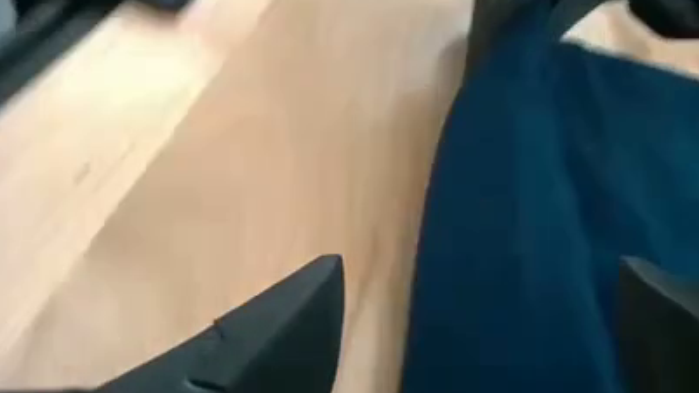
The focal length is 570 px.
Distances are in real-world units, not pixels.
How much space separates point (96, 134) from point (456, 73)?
14.4 centimetres

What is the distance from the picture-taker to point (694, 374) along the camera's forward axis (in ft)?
0.235

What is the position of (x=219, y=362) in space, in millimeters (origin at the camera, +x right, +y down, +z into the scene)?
(-14, 19, 66)

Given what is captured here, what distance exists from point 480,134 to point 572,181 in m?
0.047

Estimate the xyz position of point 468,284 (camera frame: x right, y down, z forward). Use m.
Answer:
(0.033, 0.024, 0.154)

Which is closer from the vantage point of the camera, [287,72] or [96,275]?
[96,275]

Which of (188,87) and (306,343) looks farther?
(188,87)

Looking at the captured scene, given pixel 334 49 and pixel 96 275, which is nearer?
pixel 96 275

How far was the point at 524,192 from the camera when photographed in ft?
0.562

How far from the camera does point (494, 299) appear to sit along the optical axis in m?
0.149

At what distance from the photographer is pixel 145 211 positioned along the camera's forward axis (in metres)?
0.164

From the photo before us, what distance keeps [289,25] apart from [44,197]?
4.80 inches

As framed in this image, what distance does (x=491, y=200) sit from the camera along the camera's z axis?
0.171m

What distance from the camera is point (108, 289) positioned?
0.480 ft

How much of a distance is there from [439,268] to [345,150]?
0.060 meters

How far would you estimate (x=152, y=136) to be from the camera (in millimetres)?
183

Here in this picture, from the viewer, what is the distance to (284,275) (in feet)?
0.522

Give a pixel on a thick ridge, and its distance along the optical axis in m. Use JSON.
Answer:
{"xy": [519, 299], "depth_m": 0.148}
